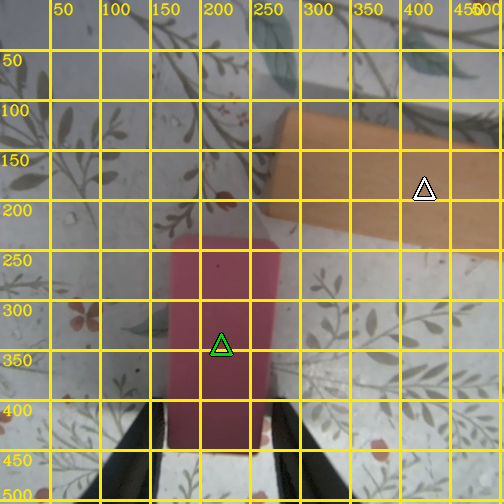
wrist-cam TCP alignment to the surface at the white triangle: right: 50 mm, up: 70 mm
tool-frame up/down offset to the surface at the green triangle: up: 32 mm
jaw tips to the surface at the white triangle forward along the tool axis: 5 mm
